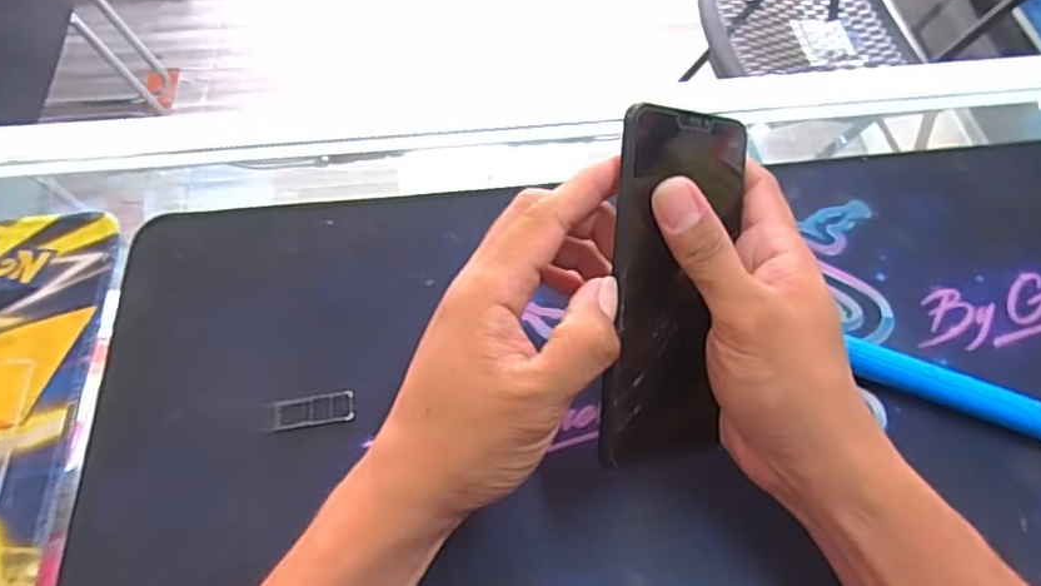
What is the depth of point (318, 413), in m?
0.358
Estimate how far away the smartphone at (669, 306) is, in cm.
30.6
